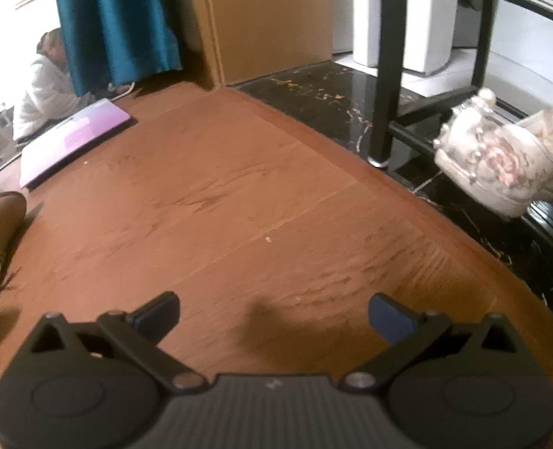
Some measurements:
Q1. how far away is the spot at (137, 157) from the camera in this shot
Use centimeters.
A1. Approx. 40.6cm.

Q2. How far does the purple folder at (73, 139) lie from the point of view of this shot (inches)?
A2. Approx. 18.6in.

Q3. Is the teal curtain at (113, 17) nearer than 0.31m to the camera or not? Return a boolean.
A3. False

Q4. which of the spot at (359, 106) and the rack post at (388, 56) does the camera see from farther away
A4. The spot at (359, 106).

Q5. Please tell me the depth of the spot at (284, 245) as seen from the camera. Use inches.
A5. Approx. 10.6in.

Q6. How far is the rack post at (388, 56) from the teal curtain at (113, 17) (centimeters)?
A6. Approx. 58.4cm.

